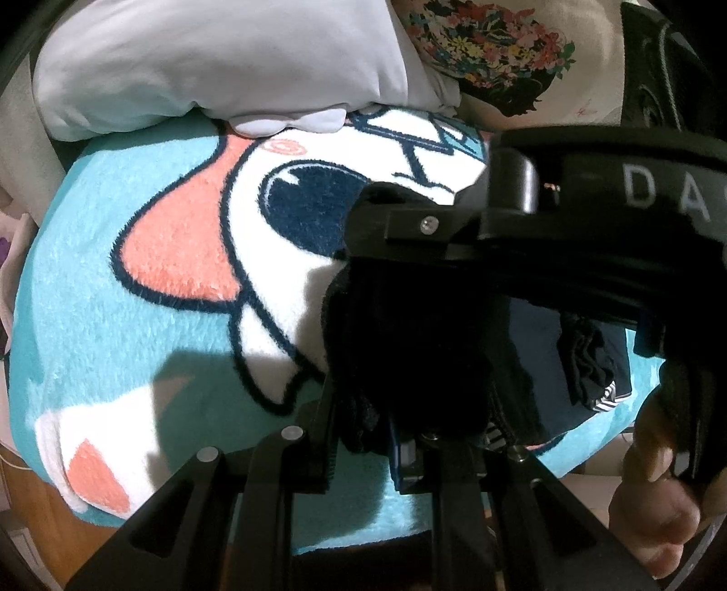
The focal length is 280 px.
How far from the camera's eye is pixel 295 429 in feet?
0.25

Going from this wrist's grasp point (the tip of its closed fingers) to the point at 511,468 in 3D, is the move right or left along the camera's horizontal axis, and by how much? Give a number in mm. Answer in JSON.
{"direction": "right", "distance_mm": 41}

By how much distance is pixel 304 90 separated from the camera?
0.553ft

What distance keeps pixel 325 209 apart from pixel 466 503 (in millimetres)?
179

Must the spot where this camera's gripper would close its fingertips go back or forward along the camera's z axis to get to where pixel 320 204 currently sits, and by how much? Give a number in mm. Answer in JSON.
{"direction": "forward", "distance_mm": 52}

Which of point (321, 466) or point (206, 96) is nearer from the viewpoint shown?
point (321, 466)

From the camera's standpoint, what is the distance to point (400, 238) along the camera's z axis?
0.07m

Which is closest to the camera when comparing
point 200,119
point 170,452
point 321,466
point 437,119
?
point 321,466

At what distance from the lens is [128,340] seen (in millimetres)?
117

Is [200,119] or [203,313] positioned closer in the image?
[203,313]

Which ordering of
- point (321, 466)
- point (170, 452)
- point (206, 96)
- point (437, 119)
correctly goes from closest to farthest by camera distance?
point (321, 466), point (170, 452), point (206, 96), point (437, 119)

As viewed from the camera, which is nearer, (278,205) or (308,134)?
(278,205)

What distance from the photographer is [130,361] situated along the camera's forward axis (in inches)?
4.55

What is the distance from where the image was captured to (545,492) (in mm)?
48

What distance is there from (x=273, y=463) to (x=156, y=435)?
0.346ft

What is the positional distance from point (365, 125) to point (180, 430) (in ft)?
0.91

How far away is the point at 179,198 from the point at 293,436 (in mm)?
173

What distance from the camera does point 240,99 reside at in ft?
0.52

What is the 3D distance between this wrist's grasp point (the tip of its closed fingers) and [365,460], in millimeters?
52

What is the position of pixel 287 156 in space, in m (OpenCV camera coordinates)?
(-0.057, -0.115, 0.190)

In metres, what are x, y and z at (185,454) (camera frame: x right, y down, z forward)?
(-0.094, 0.081, 0.112)

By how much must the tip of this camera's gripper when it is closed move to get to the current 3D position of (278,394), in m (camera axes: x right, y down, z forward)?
(-0.043, 0.012, 0.005)

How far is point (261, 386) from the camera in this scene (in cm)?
13.4

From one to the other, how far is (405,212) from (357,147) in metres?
0.18

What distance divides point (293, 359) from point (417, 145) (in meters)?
0.22

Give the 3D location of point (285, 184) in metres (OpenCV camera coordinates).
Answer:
(-0.054, -0.085, 0.180)

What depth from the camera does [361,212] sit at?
9.0cm
